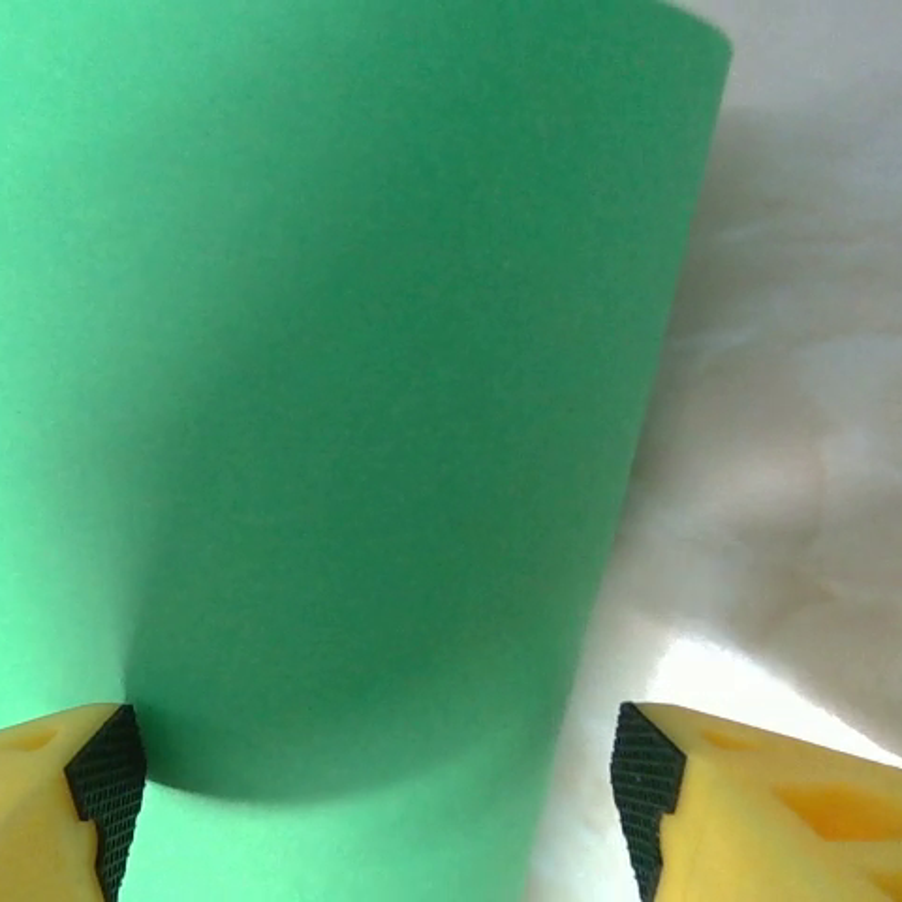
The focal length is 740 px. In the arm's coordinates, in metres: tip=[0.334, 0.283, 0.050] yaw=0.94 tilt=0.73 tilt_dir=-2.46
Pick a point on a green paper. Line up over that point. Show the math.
Green paper: at (267, 301)
Where the gripper would land: (386, 732)
Offset right in the picture ≈ -0.007 m
Offset up in the picture ≈ 0.055 m
Picture right, in the arm's axes = (cos(yaw), sin(yaw)) = (cos(0.94), sin(0.94)) = (0.590, 0.808)
Picture up, in the arm's axes = (-sin(yaw), cos(yaw)) = (-0.808, 0.590)
Move = offset right × picture right + offset up × picture up = -0.007 × (0.590, 0.808) + 0.055 × (-0.808, 0.590) = (-0.049, 0.027) m
New position = tip + move = (0.334, 0.283) + (-0.049, 0.027) = (0.285, 0.310) m
Distance to move = √((-0.049)² + 0.027²) = 0.056 m
Lined up before the move (within 0.02 m)? 0.056 ≥ 0.02, so no
